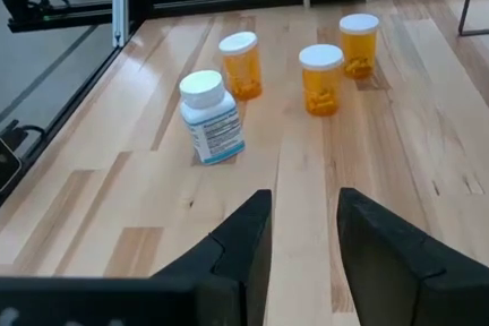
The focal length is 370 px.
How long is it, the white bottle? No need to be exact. Measured end to end, the white bottle is approximately 88 mm.
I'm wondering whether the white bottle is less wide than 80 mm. Yes.
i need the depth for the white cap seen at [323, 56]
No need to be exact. Along the camera's viewing axis, the white cap seen at [323, 56] is 374 mm out.
